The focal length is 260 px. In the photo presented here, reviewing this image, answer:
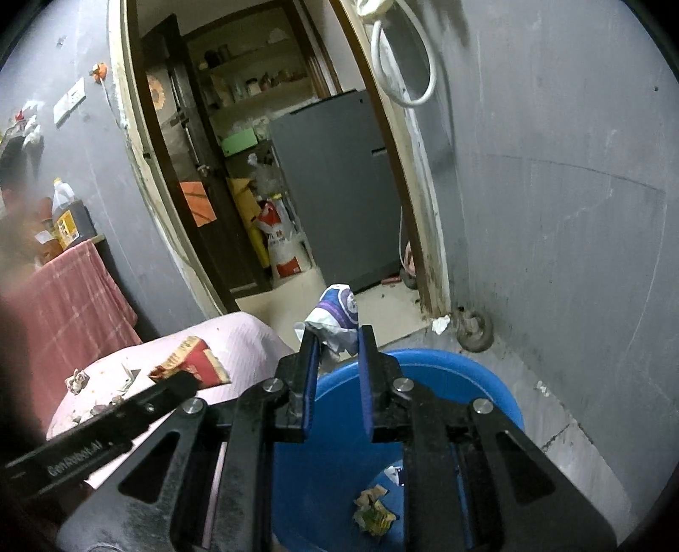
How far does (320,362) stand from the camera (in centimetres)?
11.7

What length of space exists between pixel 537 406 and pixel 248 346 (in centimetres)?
72.9

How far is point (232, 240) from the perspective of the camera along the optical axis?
143.1 cm

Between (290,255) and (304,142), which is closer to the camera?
(304,142)

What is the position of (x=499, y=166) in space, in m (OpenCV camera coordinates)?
(0.380, -0.238, 0.478)

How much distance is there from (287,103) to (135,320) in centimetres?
169.9

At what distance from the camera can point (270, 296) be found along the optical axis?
153.1 cm

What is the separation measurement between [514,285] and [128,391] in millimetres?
845

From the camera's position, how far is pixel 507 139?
16.19 inches

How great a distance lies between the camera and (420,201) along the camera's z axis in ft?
2.35

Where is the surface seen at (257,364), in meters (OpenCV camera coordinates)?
(-0.092, 0.112, 0.287)

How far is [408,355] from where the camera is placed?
0.30 metres

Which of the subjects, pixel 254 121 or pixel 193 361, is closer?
pixel 193 361

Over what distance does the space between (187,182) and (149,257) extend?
82.0 cm

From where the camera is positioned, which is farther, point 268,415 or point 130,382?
point 130,382

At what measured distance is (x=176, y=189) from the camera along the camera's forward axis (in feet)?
2.17

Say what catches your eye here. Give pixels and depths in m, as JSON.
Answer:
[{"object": "white-and-purple wrapper", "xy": [335, 310], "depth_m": 0.112}, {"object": "blue bin", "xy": [467, 382], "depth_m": 0.242}]

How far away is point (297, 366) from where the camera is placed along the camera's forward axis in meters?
0.09
